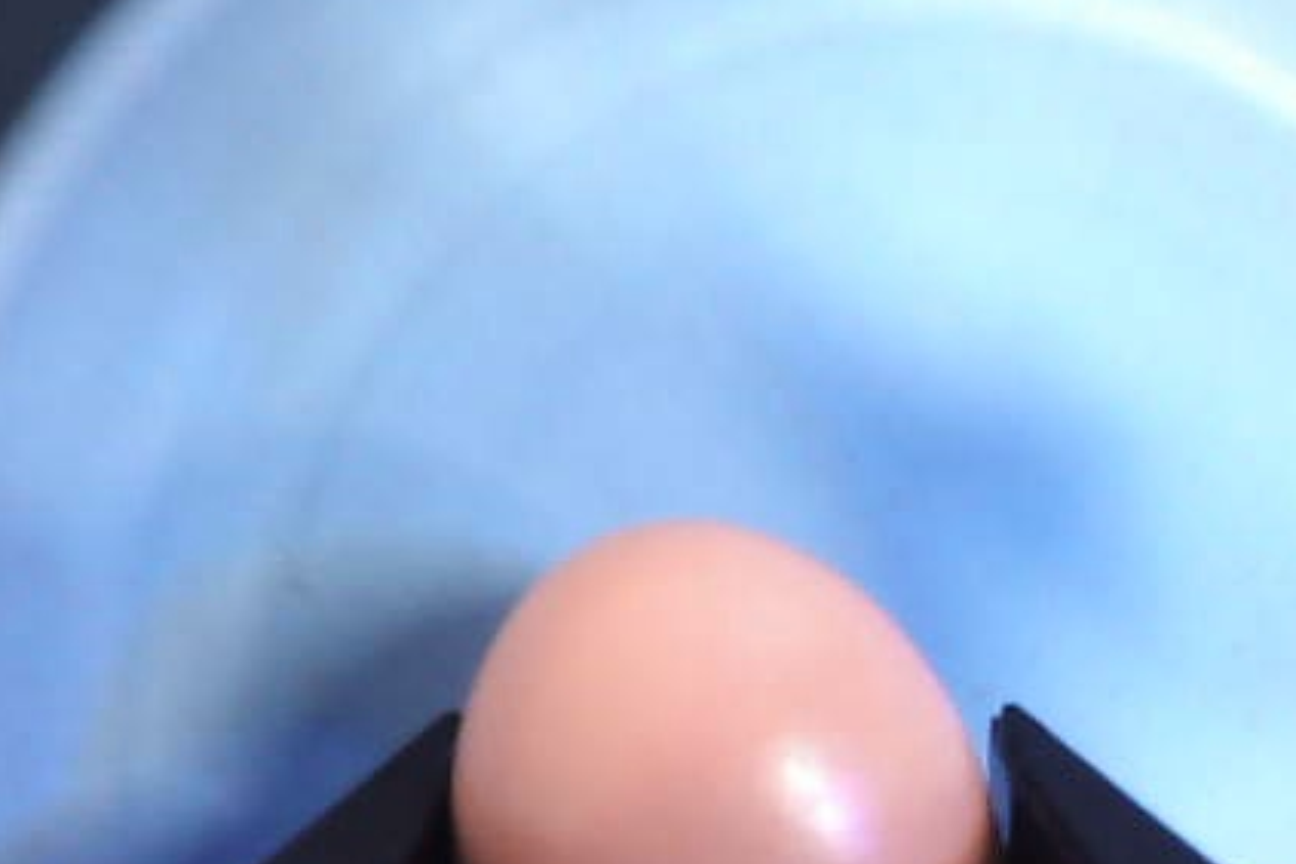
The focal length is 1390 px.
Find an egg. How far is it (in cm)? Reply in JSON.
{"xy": [721, 798], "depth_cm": 10.3}
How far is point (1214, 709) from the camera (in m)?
0.167
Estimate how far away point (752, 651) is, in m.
0.111
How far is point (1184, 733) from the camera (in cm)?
16.6
